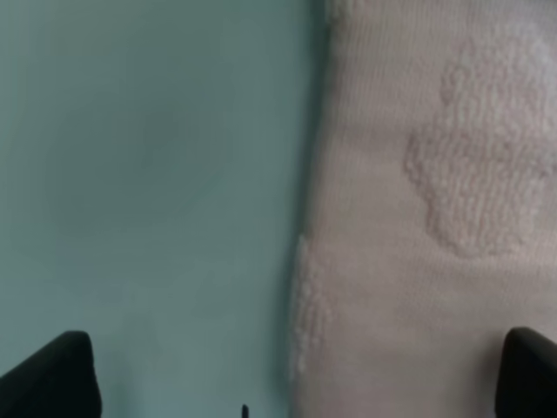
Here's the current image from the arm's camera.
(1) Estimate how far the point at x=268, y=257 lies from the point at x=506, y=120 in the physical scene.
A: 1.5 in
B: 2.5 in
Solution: B: 2.5 in
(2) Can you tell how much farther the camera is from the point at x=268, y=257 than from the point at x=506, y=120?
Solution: 0.9 in
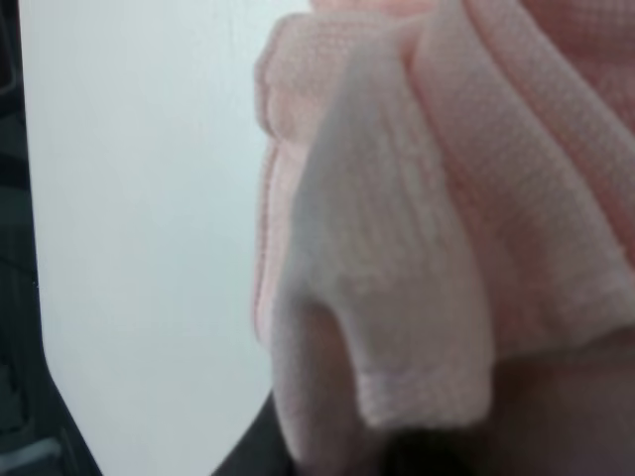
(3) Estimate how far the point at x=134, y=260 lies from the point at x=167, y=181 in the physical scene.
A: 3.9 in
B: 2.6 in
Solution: B: 2.6 in
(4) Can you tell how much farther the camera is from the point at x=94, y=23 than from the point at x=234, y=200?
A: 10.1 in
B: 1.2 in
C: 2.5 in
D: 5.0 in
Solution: C: 2.5 in
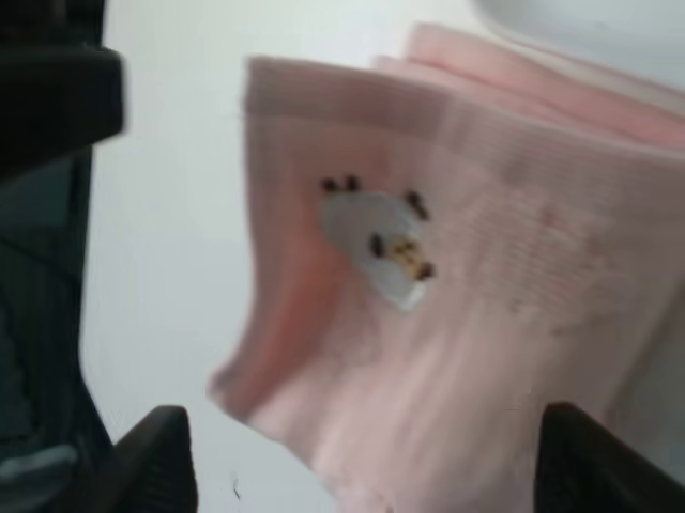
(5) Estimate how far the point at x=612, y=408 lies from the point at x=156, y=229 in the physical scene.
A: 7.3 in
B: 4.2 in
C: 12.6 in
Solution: C: 12.6 in
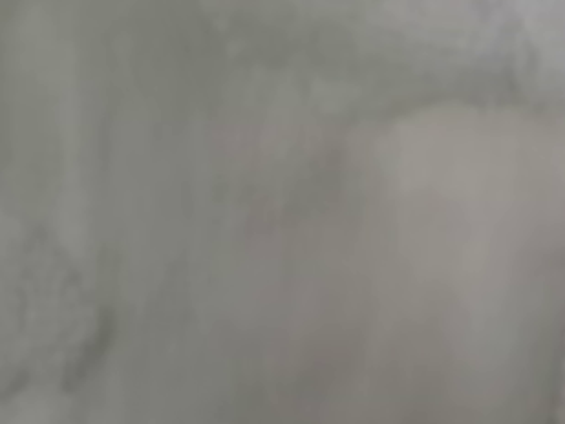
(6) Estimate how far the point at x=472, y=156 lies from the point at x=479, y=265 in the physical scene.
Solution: 0.6 in
